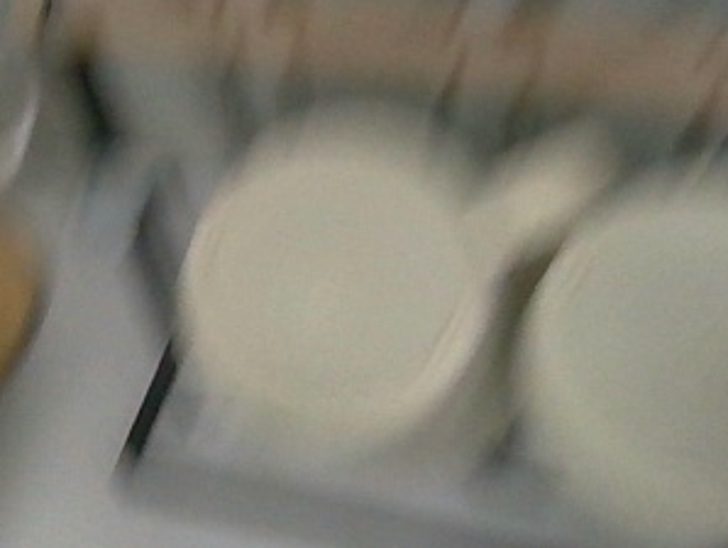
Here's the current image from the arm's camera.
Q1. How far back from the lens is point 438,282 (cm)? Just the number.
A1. 19.6

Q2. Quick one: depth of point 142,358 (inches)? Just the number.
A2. 14.6

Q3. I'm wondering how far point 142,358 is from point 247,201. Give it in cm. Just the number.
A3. 18.0

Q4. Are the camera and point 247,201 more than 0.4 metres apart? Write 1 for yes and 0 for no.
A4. 0

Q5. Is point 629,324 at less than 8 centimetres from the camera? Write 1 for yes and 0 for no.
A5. 0

